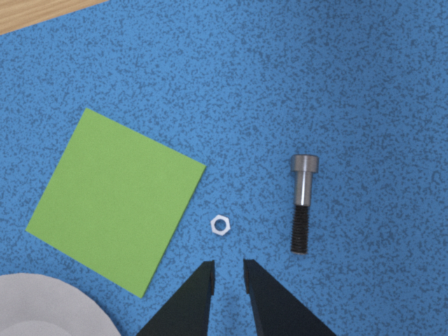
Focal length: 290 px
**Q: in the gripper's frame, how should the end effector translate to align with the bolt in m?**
0.049 m right and 0.028 m up to line up with the bolt.

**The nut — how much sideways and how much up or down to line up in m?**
The offset is 0.009 m left and 0.007 m up.

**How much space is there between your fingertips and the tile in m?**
Approximately 0.117 m.

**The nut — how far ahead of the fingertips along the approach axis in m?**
0.065 m from the fingertips.

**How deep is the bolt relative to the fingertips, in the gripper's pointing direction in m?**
Around 0.050 m forward.

